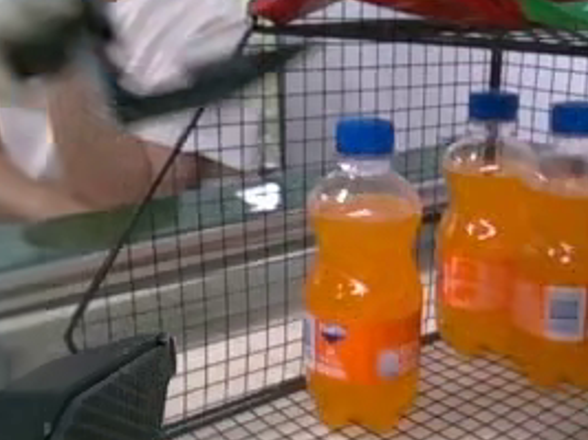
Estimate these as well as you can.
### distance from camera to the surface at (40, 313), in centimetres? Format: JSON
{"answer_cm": 53.5}

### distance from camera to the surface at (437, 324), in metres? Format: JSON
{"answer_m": 0.564}

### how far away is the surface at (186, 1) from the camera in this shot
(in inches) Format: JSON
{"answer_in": 42.6}

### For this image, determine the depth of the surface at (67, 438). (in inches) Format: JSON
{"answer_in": 2.8}

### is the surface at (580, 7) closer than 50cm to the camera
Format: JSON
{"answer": true}

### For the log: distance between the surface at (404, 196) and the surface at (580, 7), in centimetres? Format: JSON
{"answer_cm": 16.4}

